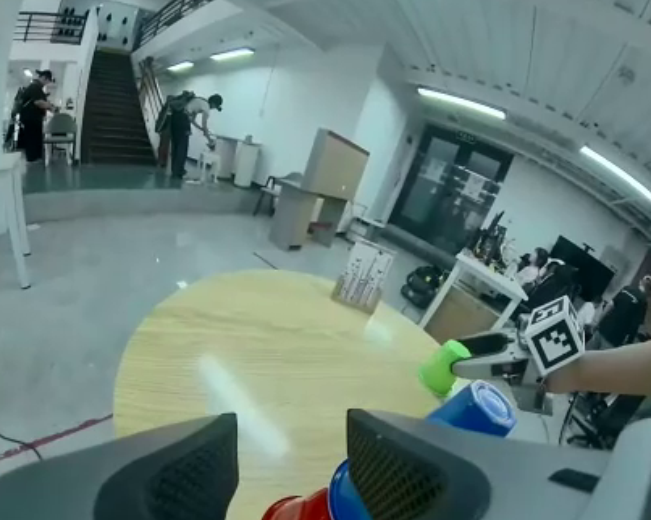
Pixel [247, 91] and pixel [241, 328]: which one is nearer to the camera?
=> pixel [241, 328]
What's the camera's distance to pixel [509, 359], in m?
=> 0.294 m
Is it pixel [159, 330] or pixel [378, 267] that's closer to the camera?
=> pixel [159, 330]
